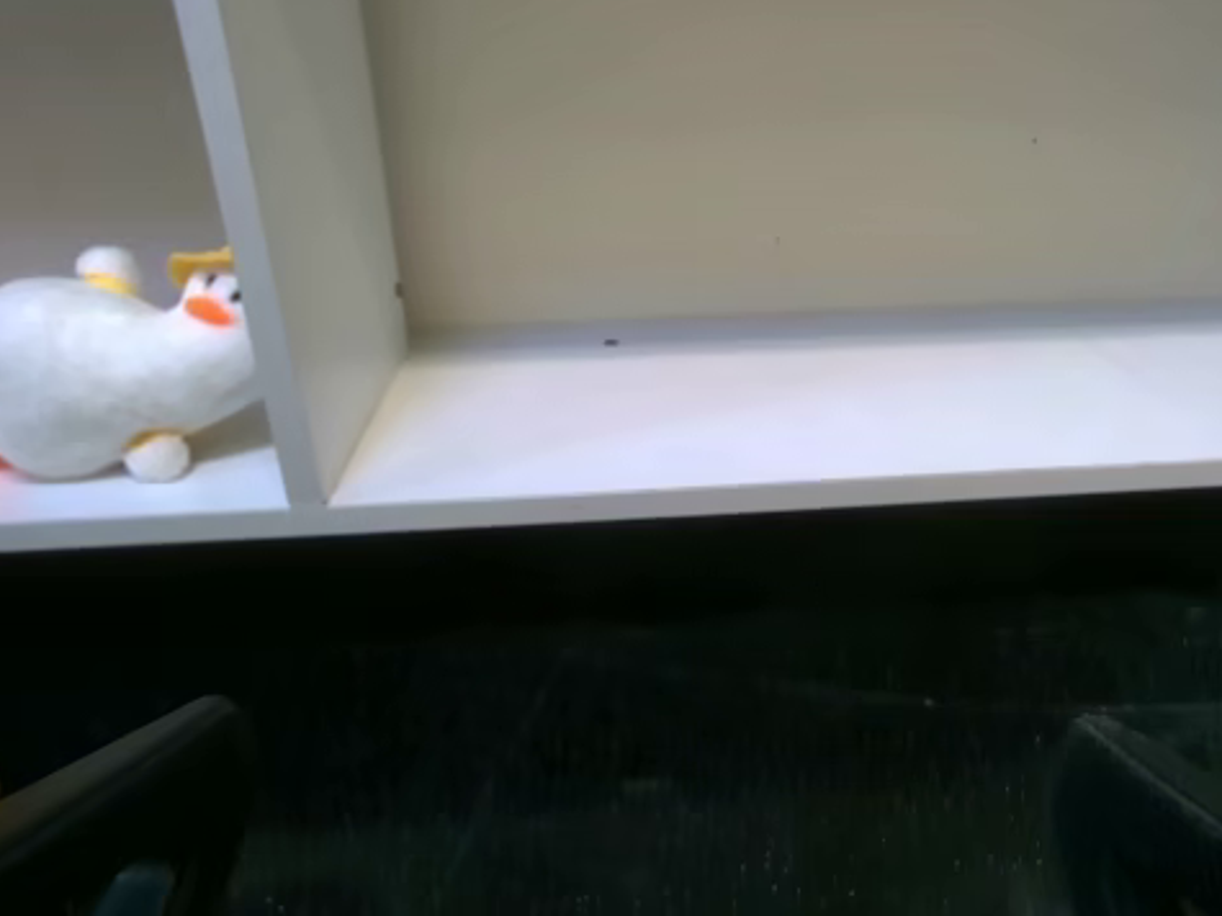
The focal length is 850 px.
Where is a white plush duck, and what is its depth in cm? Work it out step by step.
Position in the image: (104, 376)
Edges: (37, 279), (45, 477)
Span in the image = sqrt((45 - 37)^2 + (477 - 279)^2) = 198 px
Real span: about 7.4 cm
Depth = focal length * real span / span in the image = 850 * 7.4 / 198 = 31.8 cm
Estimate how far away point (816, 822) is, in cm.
28.8
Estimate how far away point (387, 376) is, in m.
0.401
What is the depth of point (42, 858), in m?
0.066
